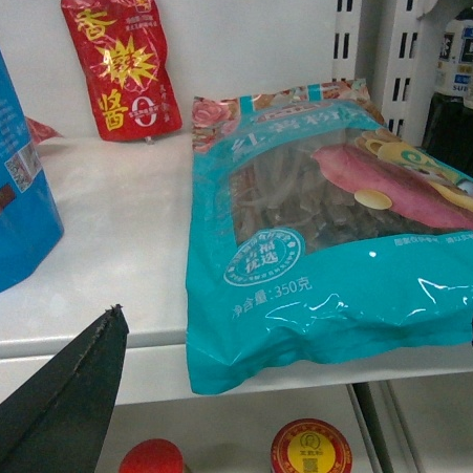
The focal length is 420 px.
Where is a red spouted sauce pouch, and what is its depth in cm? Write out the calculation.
Position in the image: (122, 64)
Edge pixels: (81, 67), (165, 41)
Size in pixels = √((165 - 81)² + (67 - 41)²) = 88 px
True size ≈ 9.1 cm
Depth = focal length · true size / size in pixels = 420 · 9.1 / 88 = 43.4 cm
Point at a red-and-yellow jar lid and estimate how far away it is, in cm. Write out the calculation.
Position in the image: (310, 447)
Edge pixels: (272, 445), (348, 445)
Size in pixels = 348 - 272 = 76 px
True size ≈ 6.5 cm
Depth = focal length · true size / size in pixels = 420 · 6.5 / 76 = 35.9 cm
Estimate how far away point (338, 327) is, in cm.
17.1
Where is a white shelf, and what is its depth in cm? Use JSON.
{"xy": [113, 252], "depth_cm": 27.4}
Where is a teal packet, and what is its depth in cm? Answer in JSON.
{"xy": [356, 252], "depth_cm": 19.7}
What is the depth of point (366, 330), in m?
0.173
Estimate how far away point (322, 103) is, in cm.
41.6
